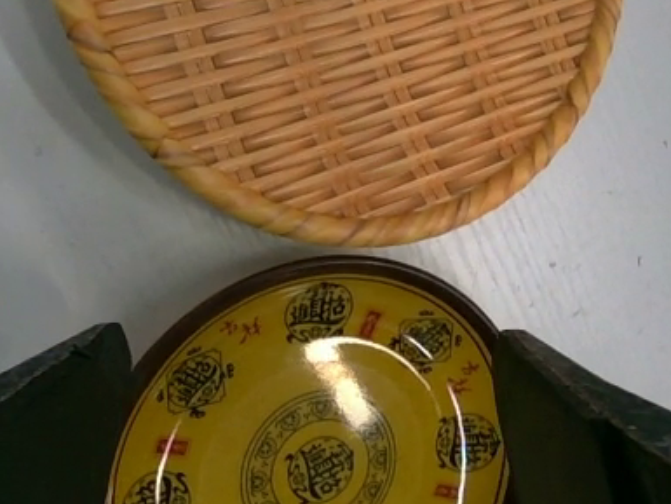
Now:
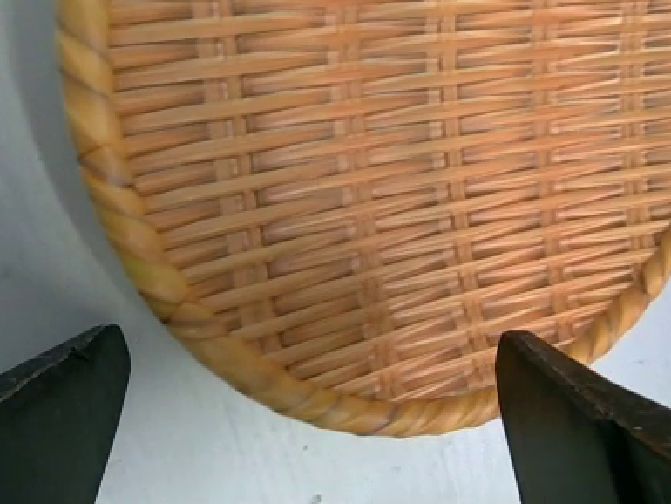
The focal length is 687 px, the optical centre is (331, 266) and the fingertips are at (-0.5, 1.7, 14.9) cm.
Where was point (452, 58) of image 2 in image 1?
out of view
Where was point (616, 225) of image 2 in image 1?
[536, 56]
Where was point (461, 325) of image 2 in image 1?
[411, 153]
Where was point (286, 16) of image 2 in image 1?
out of view
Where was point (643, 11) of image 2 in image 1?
out of view
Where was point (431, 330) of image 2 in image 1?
[384, 160]
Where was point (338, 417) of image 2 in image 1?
[309, 230]
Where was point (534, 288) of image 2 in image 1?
[471, 118]
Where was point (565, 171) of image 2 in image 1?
[480, 17]
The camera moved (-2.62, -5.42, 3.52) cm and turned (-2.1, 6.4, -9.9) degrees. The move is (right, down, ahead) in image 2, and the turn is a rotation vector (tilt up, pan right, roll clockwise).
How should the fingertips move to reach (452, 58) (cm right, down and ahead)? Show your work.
In image 1: out of view, so can't triangulate
Depth by eye ≈ 16.2 cm
Right of the camera = (x - centre x) * depth / focal length = (452 - 331) * 16.2 / 687 = 2.9 cm
Down from the camera = (y - centre y) * depth / focal length = (58 - 266) * 16.2 / 687 = -4.9 cm
From the fingertips = (right, down, depth) - fingertips = (2.9, -4.9, 16.2) - (-0.5, 1.7, 14.9) = (3.4, -6.6, 1.3) cm
If I closed now, would that point be between the fingertips? no
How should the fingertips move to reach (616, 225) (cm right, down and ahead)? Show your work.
In image 1: (536, 56)
Lens distortion: small
Corrected for the turn = (536, 56) rotated by (2.1, -6.4, 9.9) degrees = (491, 66)
Parallax in y = 66 - 225 = -159 px
Pixels from centre = 66 - 266 = -200 px
Depth = (focal length * move down - pixels from centre * move ahead) / parallax = (687 * (-5.42) - (-200) * 3.52) / (-159) = (-3723.54 - (-704)) / (-159) = -3019.54 / (-159) = 19.0 cm
Right of the camera = (x - centre x) * depth / focal length = (616 - 331) * 19.0 / 687 = 7.9 cm
Down from the camera = (y - centre y) * depth / focal length = (225 - 266) * 19.0 / 687 = -1.1 cm
From the fingertips = (right, down, depth) - fingertips = (7.9, -1.1, 19.0) - (-0.5, 1.7, 14.9) = (8.4, -2.8, 4.1) cm
If I closed now, would that point be between the fingertips? no
